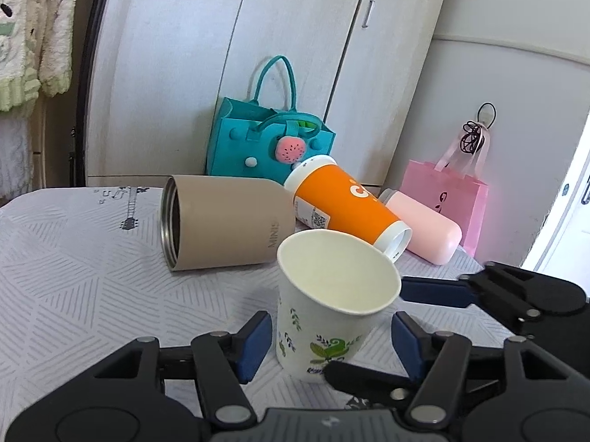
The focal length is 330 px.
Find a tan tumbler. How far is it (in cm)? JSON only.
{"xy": [216, 221], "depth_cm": 23.2}
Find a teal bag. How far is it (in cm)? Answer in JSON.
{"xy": [248, 131], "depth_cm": 70.1}
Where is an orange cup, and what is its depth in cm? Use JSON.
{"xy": [330, 199], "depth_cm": 34.7}
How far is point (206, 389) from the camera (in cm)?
6.9
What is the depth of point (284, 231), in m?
0.273
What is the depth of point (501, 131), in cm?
85.1
